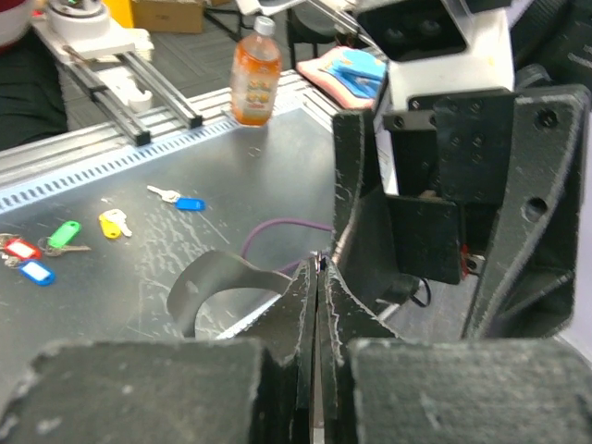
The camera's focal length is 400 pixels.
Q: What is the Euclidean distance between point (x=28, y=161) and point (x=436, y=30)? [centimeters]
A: Best guess: 70.1 cm.
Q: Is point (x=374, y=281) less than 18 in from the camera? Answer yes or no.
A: yes
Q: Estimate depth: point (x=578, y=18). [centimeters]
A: Point (x=578, y=18) sits about 18.0 cm away.
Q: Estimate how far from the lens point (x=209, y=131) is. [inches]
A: Around 30.9 in.
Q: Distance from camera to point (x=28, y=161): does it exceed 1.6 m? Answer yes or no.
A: no
